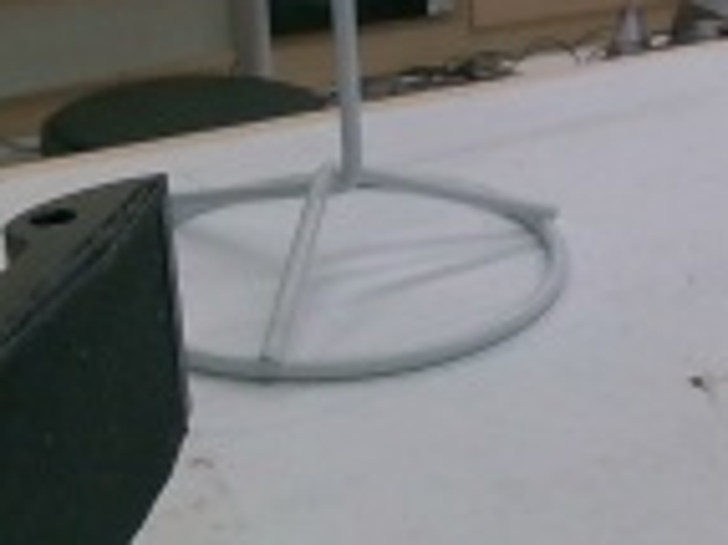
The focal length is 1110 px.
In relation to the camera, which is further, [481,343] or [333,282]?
[333,282]

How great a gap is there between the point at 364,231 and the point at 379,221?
0.034 ft

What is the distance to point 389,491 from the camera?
8.99 inches

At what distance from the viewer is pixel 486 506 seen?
22.1 cm

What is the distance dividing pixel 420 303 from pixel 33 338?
22.8 cm

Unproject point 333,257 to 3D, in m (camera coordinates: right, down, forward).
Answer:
(-0.008, -0.005, 0.337)

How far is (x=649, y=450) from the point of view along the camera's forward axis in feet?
0.769

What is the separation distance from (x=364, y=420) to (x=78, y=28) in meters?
1.772

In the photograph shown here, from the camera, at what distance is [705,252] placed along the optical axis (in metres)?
0.325

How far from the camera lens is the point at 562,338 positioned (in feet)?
0.926

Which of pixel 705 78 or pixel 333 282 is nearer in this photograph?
pixel 333 282

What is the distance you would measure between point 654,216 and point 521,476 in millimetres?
149

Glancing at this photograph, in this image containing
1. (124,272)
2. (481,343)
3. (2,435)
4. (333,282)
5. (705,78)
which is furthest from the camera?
(705,78)

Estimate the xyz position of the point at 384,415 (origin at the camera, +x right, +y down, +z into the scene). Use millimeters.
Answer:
(5, 32, 255)

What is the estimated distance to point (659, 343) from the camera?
0.275 metres

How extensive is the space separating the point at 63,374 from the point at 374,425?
0.558 ft

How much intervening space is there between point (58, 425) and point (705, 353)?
0.215 meters

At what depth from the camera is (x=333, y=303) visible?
30.8 cm

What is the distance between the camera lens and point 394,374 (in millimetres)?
270

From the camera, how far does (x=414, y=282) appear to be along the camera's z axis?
0.317 meters

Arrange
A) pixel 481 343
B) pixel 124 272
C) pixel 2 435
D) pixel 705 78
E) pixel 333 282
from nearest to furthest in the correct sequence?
pixel 2 435 → pixel 124 272 → pixel 481 343 → pixel 333 282 → pixel 705 78

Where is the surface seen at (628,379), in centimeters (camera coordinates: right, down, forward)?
(6.3, 2.5, 26.1)
